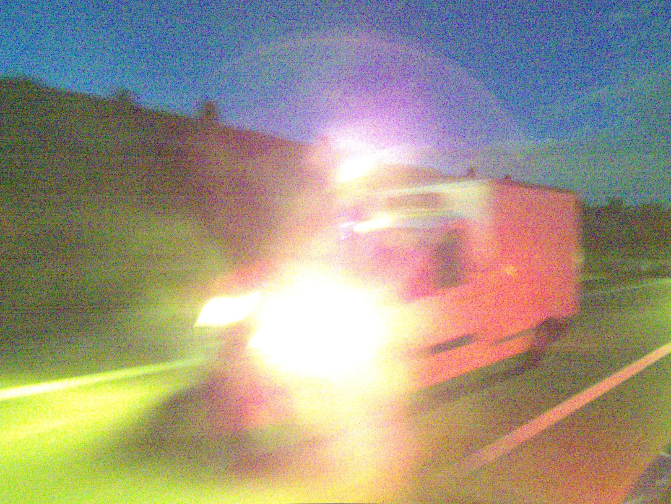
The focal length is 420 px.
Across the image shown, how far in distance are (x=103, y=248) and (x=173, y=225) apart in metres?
2.73

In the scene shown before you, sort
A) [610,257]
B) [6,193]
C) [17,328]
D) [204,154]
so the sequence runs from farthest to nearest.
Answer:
[610,257] → [204,154] → [6,193] → [17,328]

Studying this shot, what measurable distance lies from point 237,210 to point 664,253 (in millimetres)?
55935

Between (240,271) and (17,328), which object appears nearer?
(17,328)

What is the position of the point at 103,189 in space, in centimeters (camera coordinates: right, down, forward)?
(-858, -224, 1548)

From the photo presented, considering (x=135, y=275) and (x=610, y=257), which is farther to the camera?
(x=610, y=257)

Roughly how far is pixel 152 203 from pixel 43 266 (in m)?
5.33

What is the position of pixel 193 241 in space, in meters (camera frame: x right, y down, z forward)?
(-5.20, -0.37, 15.34)

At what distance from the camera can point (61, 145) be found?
17319mm

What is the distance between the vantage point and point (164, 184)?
17.9 m

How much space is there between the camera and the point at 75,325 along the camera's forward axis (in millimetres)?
8249

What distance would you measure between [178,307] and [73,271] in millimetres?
4095

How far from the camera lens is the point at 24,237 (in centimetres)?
1212

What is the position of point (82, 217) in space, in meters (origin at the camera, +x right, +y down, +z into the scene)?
(-8.32, -1.09, 13.75)

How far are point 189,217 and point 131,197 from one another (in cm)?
222

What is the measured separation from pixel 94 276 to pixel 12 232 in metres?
2.65

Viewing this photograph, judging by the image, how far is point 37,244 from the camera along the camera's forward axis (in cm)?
1206

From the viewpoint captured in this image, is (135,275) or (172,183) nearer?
(135,275)

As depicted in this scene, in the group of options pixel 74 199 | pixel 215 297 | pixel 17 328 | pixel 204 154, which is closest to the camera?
pixel 17 328

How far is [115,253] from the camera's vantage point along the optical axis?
1325 cm

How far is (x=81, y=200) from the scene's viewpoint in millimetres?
14860

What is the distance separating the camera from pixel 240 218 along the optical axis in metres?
18.3

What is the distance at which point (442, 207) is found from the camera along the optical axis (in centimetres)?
494
